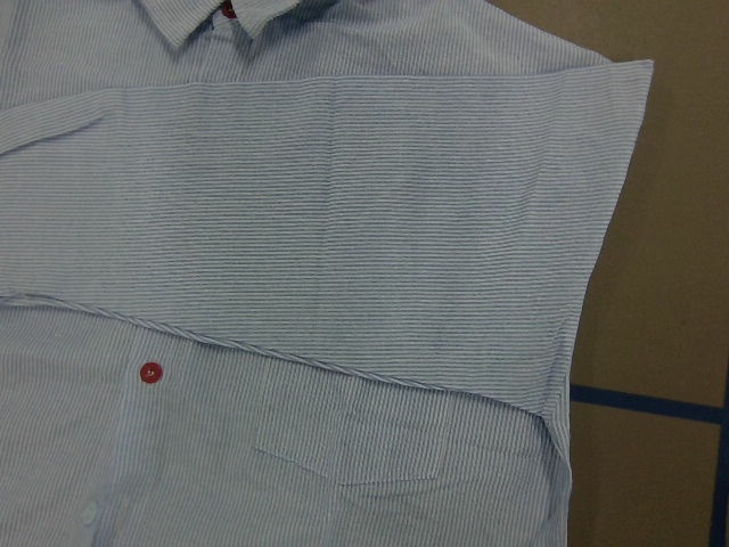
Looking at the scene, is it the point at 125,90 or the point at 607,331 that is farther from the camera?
the point at 125,90

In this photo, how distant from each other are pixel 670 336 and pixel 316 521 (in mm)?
240

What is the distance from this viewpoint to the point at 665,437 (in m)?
0.313

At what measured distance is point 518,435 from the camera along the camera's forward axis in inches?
12.41

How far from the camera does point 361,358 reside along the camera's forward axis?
12.54 inches

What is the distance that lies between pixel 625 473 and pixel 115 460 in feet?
1.007

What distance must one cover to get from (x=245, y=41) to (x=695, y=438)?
0.374m

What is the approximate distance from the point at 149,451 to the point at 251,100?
22.9 cm

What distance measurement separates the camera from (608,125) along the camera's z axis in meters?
0.325

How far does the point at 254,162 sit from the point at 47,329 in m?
0.166

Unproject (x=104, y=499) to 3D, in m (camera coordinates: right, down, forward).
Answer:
(-0.159, 0.138, 0.318)

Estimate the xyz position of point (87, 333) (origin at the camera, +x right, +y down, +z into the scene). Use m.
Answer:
(-0.174, 0.038, 0.328)

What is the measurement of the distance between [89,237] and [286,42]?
17.9cm

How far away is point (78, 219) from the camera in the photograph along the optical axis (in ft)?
1.110

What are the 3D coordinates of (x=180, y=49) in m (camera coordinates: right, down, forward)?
(-0.123, -0.147, 0.349)

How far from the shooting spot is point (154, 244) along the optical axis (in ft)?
1.092

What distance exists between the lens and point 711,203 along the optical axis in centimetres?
32.4

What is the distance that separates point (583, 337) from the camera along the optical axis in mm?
321

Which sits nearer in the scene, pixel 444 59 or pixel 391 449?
pixel 391 449

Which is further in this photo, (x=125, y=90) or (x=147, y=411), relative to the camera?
(x=125, y=90)

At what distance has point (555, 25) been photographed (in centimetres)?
34.0
